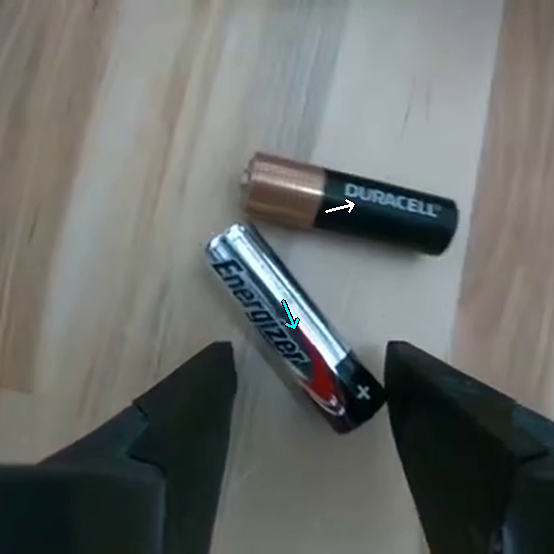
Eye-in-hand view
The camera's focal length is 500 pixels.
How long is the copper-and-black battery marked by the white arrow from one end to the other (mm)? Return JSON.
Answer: {"answer_mm": 50}
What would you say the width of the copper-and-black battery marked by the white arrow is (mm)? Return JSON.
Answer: {"answer_mm": 13}
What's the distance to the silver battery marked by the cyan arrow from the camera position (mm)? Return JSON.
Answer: {"answer_mm": 103}
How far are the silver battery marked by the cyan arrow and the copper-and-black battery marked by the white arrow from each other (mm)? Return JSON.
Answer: {"answer_mm": 31}
